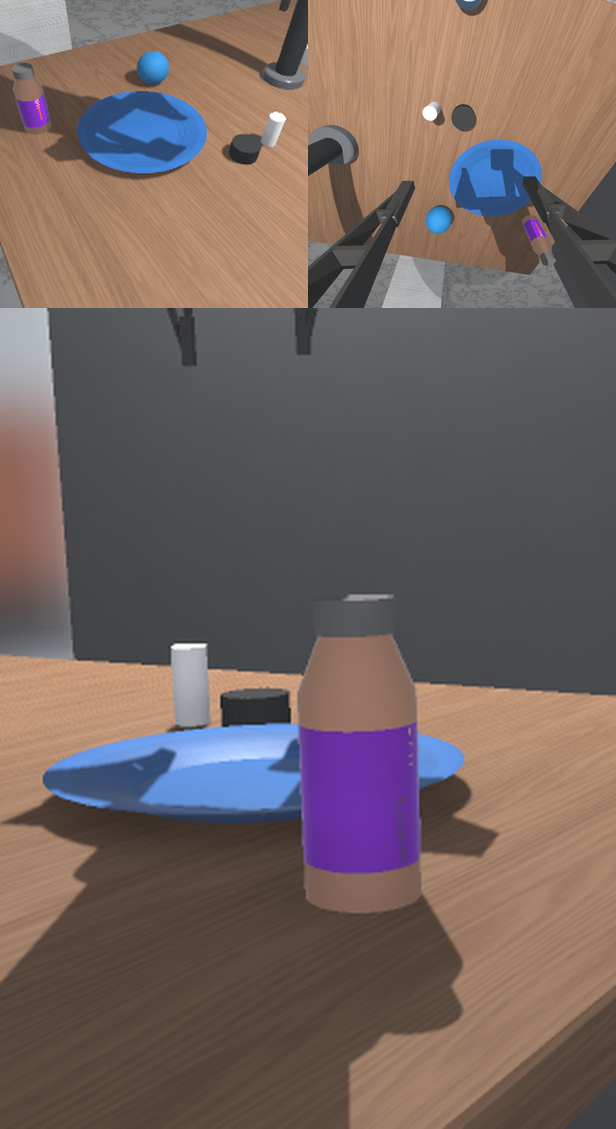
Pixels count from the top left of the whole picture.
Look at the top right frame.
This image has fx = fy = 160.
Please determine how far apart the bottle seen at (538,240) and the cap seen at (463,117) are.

13.4 in.

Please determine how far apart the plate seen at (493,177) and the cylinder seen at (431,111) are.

8.6 in.

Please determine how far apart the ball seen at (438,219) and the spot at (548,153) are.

11.9 in.

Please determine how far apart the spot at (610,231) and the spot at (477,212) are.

16.2 in.

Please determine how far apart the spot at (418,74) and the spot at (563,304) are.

110.6 in.

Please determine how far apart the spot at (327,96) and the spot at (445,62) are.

9.6 in.

